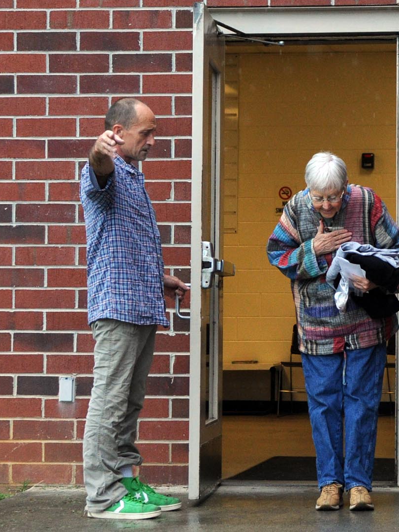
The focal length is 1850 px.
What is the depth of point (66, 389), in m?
9.45
